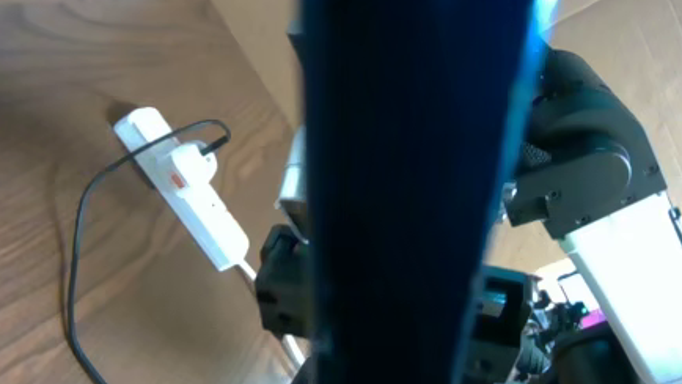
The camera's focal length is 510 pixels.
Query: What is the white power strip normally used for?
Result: It is normally used to supply mains electricity to devices that are plugged into it.
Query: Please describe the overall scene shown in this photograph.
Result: A large, dark, out-of-focus vertical shape blocks the centre of the view. To its left, a white power strip with a black cable lies on a brown wood-grain surface. To its right, black and white robotic equipment is visible in front of a pale tan background.
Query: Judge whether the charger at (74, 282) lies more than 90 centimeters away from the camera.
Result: No
